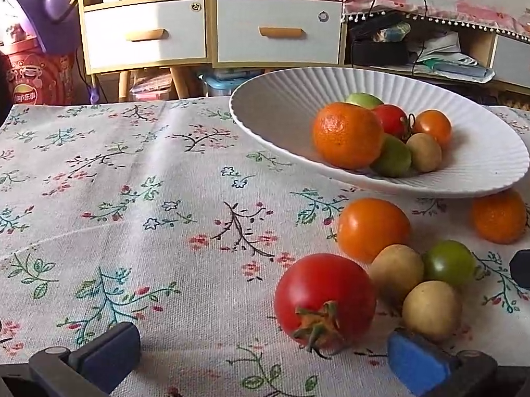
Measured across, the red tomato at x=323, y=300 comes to 4 cm.
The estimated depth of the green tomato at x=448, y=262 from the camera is 16 cm.
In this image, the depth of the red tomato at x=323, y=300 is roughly 13 cm.
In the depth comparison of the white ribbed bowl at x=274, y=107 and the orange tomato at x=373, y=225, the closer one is the orange tomato.
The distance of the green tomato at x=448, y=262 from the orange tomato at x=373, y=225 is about 4 cm.
